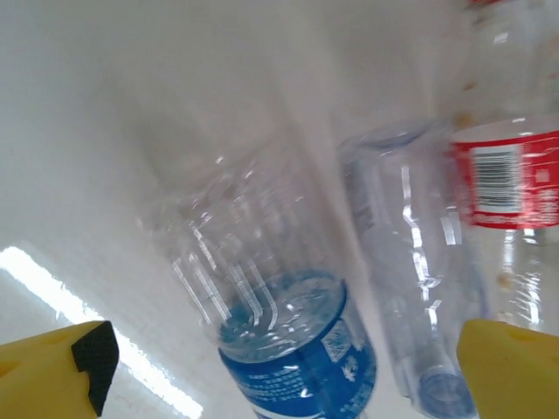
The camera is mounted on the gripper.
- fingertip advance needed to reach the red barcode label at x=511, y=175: 8 centimetres
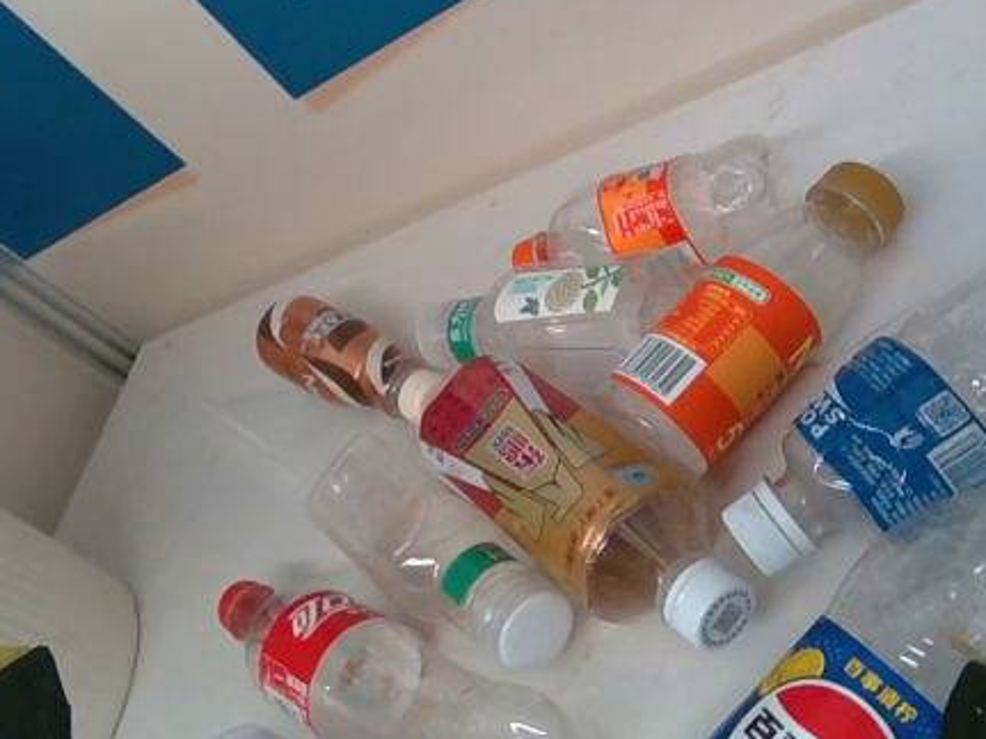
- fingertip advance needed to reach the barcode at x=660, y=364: 26 centimetres
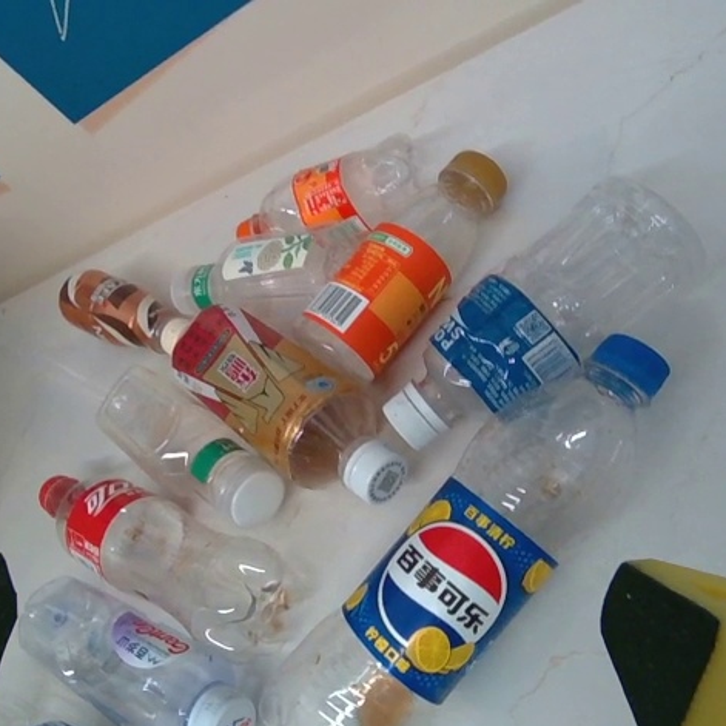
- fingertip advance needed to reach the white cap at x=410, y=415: 19 centimetres
